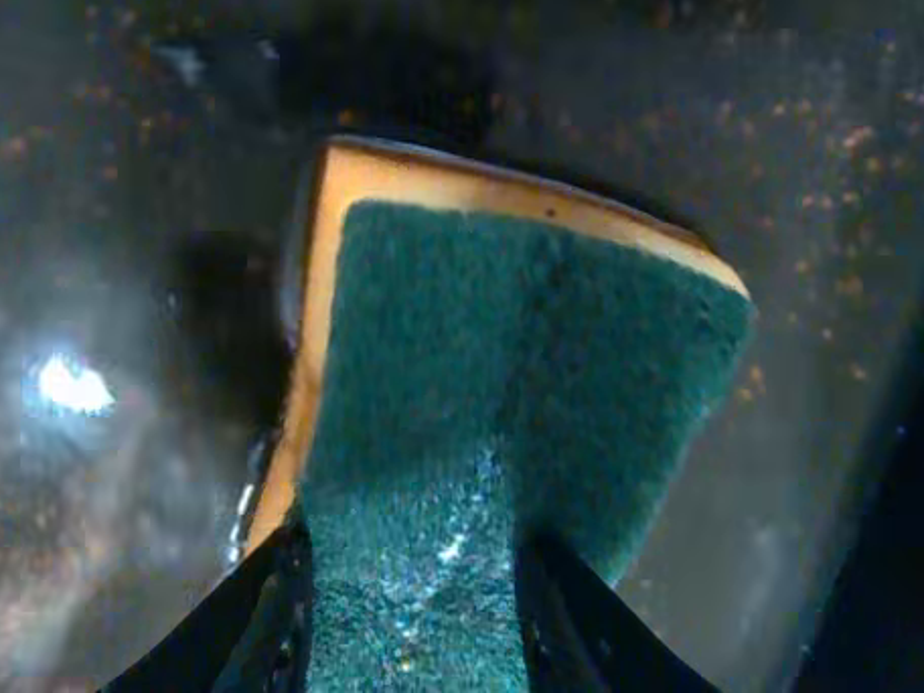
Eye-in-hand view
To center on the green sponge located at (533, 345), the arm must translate right.
